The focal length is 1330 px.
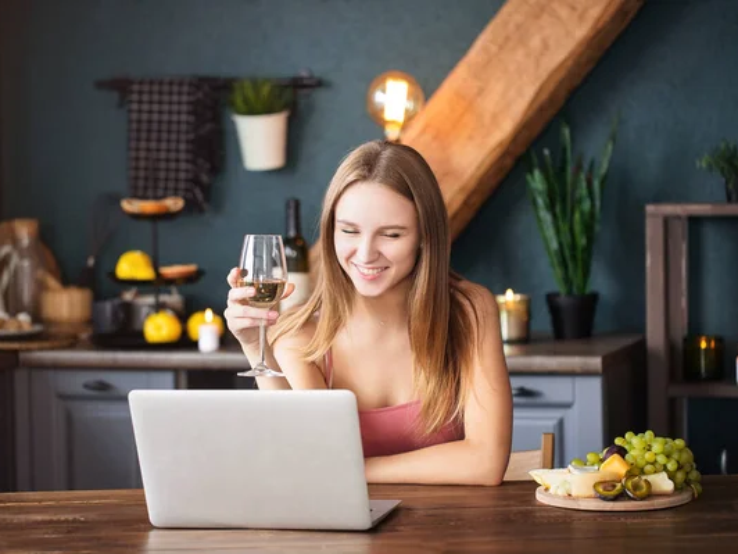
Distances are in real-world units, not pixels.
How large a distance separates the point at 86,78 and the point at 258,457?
3.12 metres

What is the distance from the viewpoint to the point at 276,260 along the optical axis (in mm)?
2169

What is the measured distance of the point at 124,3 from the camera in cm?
476

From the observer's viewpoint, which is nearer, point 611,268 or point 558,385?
point 558,385

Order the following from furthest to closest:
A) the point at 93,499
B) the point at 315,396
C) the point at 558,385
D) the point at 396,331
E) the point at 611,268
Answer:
the point at 611,268 → the point at 558,385 → the point at 396,331 → the point at 93,499 → the point at 315,396

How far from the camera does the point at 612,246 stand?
4479mm

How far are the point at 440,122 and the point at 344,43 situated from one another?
55 cm

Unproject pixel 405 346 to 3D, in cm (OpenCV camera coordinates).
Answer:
(7, 14, 270)

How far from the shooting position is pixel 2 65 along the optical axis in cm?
482

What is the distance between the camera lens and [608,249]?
14.7 feet

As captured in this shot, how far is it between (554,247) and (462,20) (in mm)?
884

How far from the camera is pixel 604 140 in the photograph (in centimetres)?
447

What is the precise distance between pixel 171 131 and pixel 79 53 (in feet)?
1.60

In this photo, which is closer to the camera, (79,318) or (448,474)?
(448,474)

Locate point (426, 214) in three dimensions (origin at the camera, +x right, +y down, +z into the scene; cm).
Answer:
(11, -12, 254)

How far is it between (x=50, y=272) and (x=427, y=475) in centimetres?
273

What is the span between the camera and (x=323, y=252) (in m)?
2.55

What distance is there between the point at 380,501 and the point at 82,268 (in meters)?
2.90

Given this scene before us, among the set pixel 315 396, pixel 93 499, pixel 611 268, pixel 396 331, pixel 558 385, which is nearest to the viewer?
pixel 315 396

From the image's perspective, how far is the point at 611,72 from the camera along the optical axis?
4.44 meters

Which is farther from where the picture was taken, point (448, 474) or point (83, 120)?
point (83, 120)

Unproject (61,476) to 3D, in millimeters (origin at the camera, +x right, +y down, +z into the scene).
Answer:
(-944, 614, 4099)

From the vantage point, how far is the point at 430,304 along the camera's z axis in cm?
256
